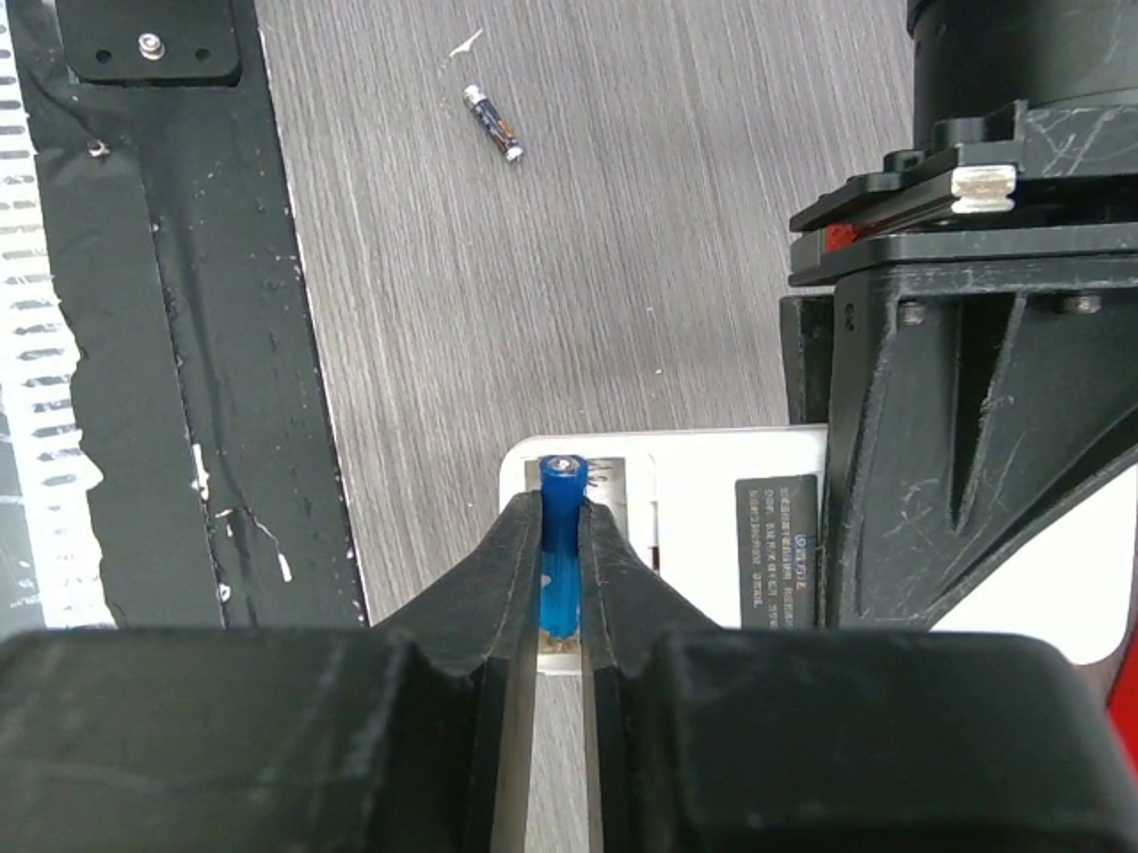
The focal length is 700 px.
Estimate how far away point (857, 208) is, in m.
0.131
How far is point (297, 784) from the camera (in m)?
0.029
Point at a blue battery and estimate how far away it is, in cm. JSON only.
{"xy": [562, 471], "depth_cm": 13.5}
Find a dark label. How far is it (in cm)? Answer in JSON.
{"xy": [776, 507], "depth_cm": 14.5}
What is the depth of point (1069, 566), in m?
0.141
